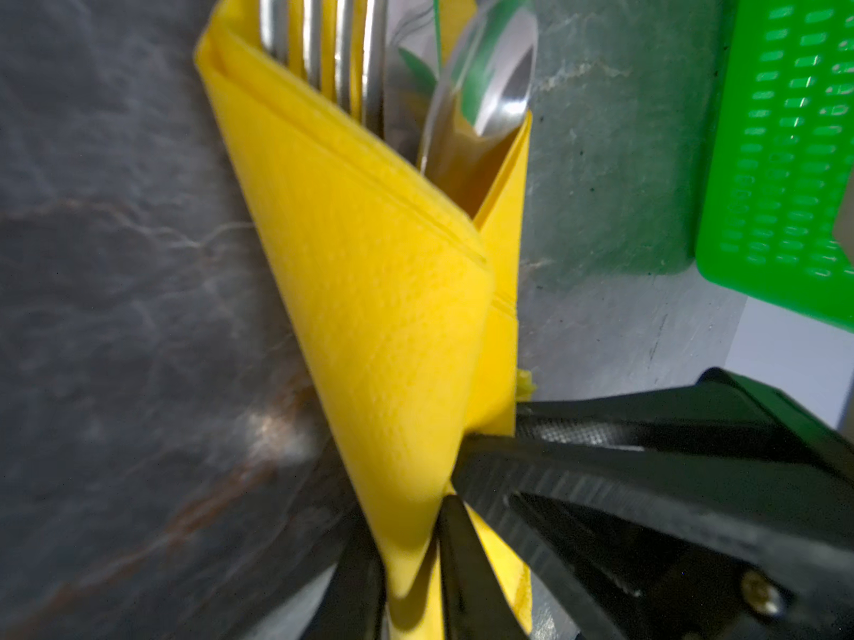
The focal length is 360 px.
For the fingers to line up with the fork located at 344,54, the hand should shift 0.9 centimeters left.
For the fingers to line up with the green perforated basket located at 785,165, the hand should shift 18.0 centimeters right.
For the jaws to point directly at the green perforated basket located at 785,165, the camera frame direction is up.
In the gripper's frame, the fork located at 344,54 sits relative to its pointing line, up or down, at 9.7 centimeters up.
